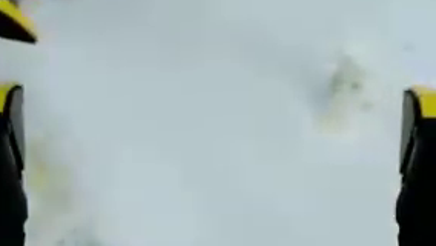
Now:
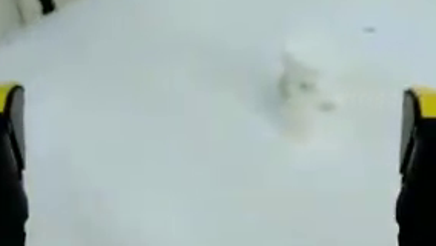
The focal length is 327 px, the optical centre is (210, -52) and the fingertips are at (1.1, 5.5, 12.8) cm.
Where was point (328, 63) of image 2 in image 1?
[372, 71]
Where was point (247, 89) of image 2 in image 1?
[294, 83]
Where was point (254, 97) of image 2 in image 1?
[294, 94]
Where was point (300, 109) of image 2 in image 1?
[340, 110]
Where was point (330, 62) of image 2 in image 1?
[374, 70]
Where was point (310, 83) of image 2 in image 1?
[357, 87]
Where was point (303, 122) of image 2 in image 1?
[338, 122]
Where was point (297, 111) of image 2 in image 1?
[337, 112]
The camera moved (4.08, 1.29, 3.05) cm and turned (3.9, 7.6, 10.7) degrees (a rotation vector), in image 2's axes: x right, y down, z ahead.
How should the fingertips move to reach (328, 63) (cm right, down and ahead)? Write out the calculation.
In image 1: (372, 71)
Lens distortion: too large to triangulate
Estimated depth ~ 23.2 cm
Right of the camera ~ 9.2 cm
Down from the camera ~ 8.9 cm
Offset = (right, down, depth) - fingertips = (9.2, 8.9, 23.2) - (1.1, 5.5, 12.8) = (8.1, 3.4, 10.4) cm
Between the fingers? no
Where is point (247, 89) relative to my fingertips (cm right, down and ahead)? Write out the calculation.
In image 1: (294, 83)
Lens distortion: too large to triangulate
Estimated depth ~ 31.5 cm
Right of the camera ~ 3.9 cm
Down from the camera ~ 14.7 cm
Offset = (right, down, depth) - fingertips = (3.9, 14.7, 31.5) - (1.1, 5.5, 12.8) = (2.8, 9.2, 18.7) cm
Between the fingers? no
